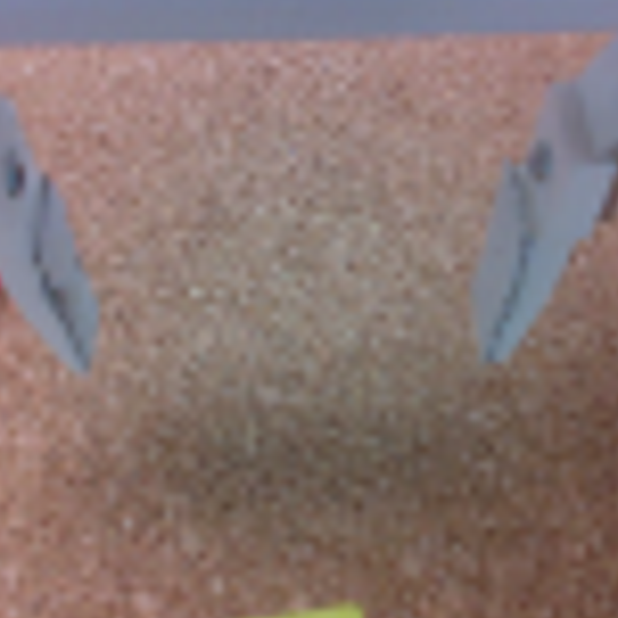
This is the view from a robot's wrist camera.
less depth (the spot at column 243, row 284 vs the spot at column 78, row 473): the spot at column 78, row 473
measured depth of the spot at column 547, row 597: 21 centimeters
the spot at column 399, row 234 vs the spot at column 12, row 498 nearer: the spot at column 12, row 498
